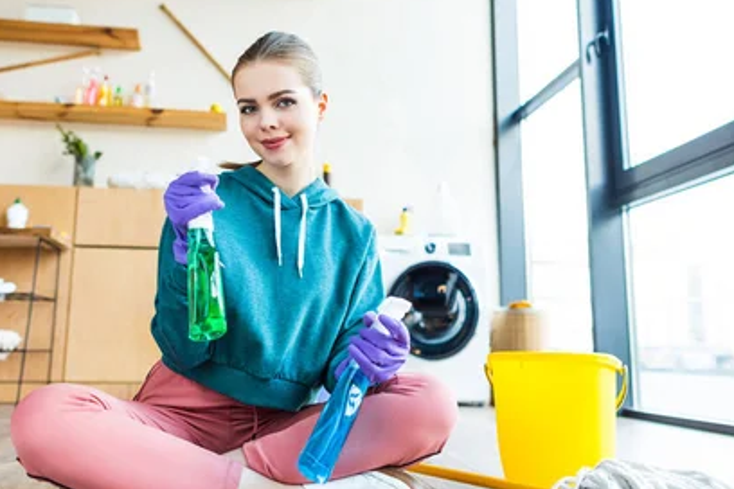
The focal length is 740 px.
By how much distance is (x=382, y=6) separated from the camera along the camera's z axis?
4.20 meters

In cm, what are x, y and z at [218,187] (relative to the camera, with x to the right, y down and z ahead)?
(-28, -11, 138)

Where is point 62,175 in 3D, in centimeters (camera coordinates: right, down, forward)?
(-157, -36, 373)

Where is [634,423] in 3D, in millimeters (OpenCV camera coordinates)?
(967, 647, 2740)

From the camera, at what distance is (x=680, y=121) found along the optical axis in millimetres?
2692

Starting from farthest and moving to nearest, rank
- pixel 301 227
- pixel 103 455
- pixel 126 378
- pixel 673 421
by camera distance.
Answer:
pixel 126 378 → pixel 673 421 → pixel 301 227 → pixel 103 455

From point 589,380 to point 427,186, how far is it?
9.25 ft

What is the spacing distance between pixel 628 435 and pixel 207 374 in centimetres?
154

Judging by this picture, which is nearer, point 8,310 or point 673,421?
point 673,421

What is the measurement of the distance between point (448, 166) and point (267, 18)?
4.30 feet

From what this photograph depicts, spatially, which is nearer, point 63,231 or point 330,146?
point 63,231

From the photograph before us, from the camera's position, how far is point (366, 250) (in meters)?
1.40

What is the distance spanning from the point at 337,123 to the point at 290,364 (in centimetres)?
292

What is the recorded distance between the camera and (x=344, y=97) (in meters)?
4.08

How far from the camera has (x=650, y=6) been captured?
2.97 meters

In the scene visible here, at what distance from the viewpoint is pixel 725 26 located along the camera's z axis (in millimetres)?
2461

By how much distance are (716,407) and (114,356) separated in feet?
7.84

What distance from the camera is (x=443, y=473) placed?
5.05 ft

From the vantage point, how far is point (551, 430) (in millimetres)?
1353

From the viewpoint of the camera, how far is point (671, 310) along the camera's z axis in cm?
276

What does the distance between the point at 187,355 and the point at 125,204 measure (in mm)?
2291

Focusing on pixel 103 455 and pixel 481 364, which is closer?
pixel 103 455

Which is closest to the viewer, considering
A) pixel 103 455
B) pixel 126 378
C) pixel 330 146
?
pixel 103 455
